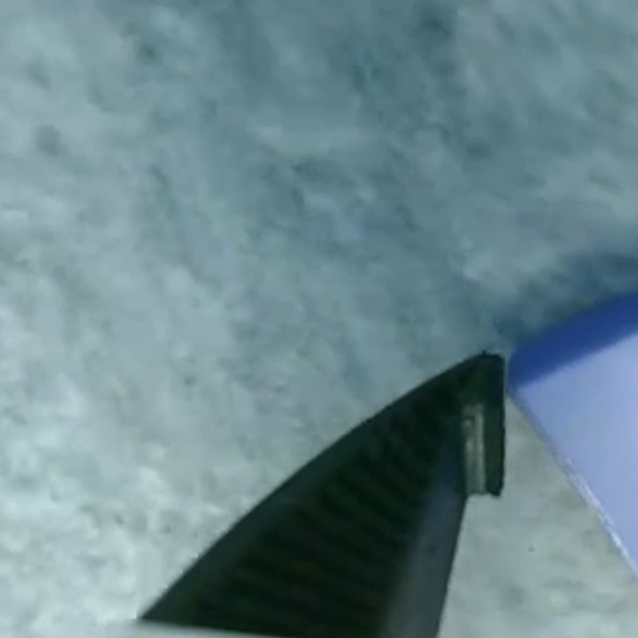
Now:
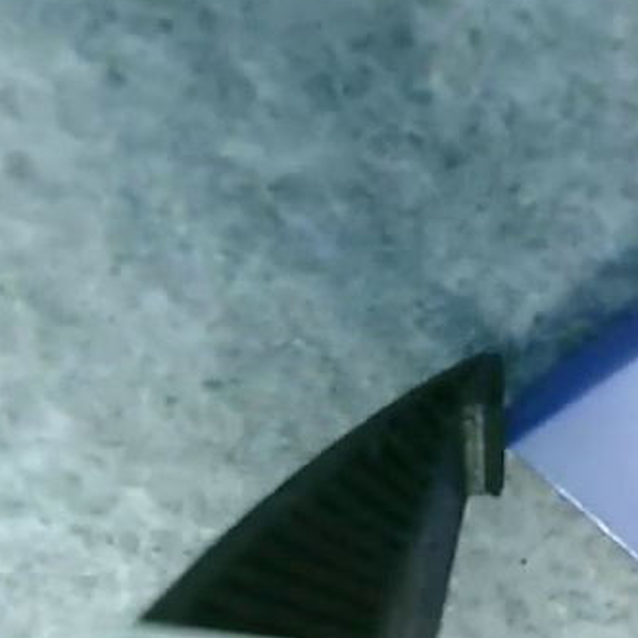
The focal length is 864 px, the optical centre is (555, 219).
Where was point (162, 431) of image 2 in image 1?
[174, 407]
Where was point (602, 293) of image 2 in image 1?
[618, 286]
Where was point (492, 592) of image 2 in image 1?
[492, 579]
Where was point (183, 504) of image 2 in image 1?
[195, 485]
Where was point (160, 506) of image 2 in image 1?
[172, 486]
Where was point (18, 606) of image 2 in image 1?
[25, 583]
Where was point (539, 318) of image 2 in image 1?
[554, 308]
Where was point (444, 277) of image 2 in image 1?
[465, 266]
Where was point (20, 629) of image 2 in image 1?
[26, 606]
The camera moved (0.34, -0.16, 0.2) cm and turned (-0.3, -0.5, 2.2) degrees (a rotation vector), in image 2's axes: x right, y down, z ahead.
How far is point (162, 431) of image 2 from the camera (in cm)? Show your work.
Same point in image 1: (174, 407)
Lens distortion: small
With the camera's turn undone = (174, 407) rotated by (0.3, 0.5, -2.2) degrees = (191, 416)
Disparity in x = 191 − 162 = 29 px
Pixels from centre = 191 − 555 = -364 px
Depth = (focal length × move right − pixels from centre × move ahead) ÷ disparity = (864 × 0.34 − (-364) × 0.2) ÷ 29 = (293.76 − (-72.8)) ÷ 29 = 366.56 ÷ 29 = 12.6 cm
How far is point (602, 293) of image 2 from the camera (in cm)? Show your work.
Same point in image 1: (618, 286)
Lens distortion: small
With the camera's turn undone = (618, 286) rotated by (0.3, 0.5, -2.2) degrees = (628, 279)
Disparity in x = 628 − 602 = 26 px
Pixels from centre = 628 − 555 = 73 px
Depth = (focal length × move right − pixels from centre × move ahead) ÷ disparity = (864 × 0.34 − 73 × 0.2) ÷ 26 = (293.76 − 14.6) ÷ 26 = 279.16 ÷ 26 = 10.7 cm
